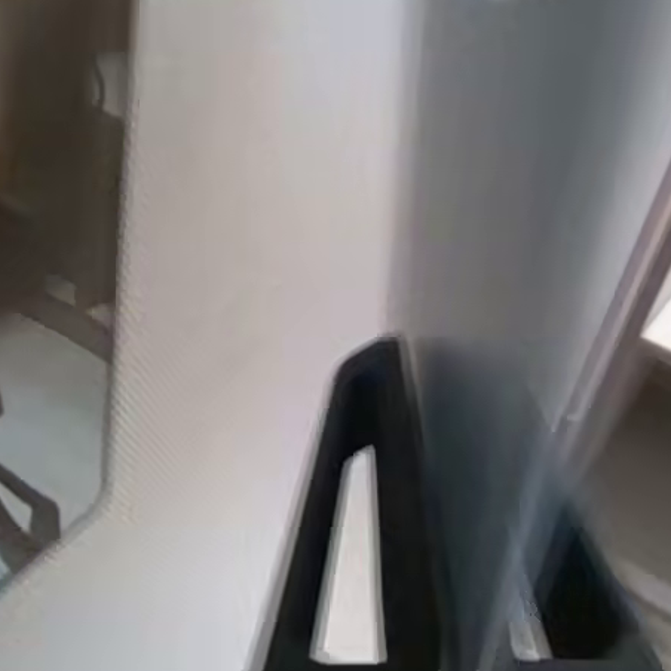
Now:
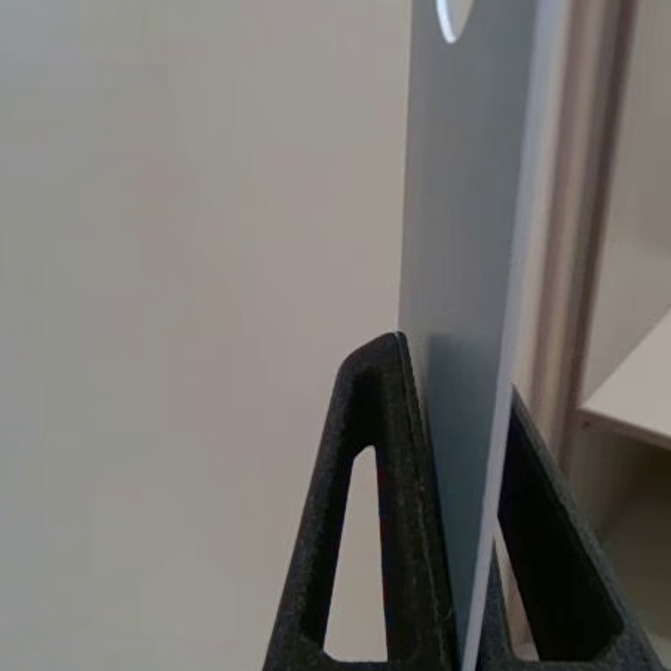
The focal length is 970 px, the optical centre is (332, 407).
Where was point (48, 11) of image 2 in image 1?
out of view
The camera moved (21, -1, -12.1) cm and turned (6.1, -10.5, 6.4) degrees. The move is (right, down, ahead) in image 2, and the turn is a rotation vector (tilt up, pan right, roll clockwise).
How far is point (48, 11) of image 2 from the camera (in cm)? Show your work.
Match in image 1: out of view, so can't triangulate
Estimated depth: about 39.2 cm
